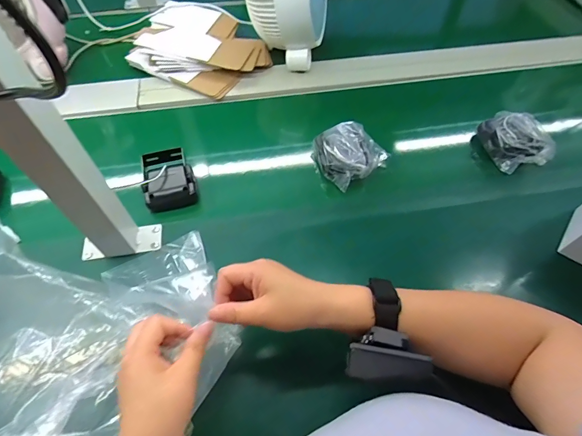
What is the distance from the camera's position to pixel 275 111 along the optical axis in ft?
2.615

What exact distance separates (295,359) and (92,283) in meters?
0.250

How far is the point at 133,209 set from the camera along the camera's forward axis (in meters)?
0.504

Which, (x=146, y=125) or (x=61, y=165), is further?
(x=146, y=125)

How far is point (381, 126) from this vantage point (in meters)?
0.974

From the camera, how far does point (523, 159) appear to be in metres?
0.527

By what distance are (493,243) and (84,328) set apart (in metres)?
0.540

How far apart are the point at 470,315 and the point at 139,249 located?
0.393 metres

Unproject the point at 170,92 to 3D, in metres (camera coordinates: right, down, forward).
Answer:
(-0.221, -0.230, 0.641)

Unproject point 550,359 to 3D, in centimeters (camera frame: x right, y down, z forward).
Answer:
(21.7, 11.8, 29.5)

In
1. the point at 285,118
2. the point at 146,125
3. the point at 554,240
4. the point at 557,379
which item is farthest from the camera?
the point at 146,125

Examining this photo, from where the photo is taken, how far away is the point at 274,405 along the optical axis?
368 mm

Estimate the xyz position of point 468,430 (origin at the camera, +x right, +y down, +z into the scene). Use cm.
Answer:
(12.4, 14.8, 24.6)

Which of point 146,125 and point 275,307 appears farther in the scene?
point 146,125

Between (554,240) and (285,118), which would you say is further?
(285,118)

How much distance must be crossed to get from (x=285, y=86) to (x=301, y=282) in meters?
0.474

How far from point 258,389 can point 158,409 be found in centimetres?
14.6

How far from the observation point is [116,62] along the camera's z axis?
81.5 centimetres

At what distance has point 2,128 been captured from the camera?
279 millimetres

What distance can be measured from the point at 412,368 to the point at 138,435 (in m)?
0.220

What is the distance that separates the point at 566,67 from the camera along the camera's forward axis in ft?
2.766

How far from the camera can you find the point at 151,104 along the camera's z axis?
2.075 ft

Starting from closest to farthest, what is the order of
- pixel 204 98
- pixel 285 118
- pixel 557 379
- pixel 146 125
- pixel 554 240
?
pixel 557 379
pixel 554 240
pixel 204 98
pixel 285 118
pixel 146 125
